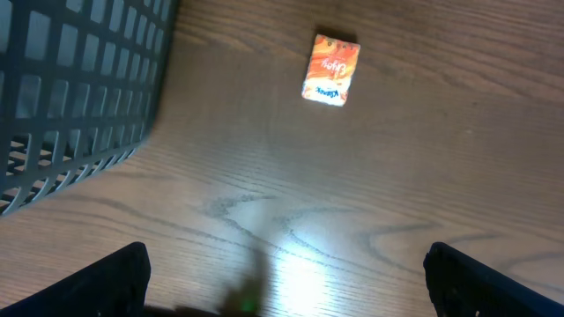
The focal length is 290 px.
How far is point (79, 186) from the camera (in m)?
0.405
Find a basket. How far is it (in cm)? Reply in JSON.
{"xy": [71, 88], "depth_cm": 19.7}
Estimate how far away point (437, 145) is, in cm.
37.2
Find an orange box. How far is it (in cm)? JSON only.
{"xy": [332, 68], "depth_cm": 33.5}
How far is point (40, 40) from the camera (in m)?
0.160
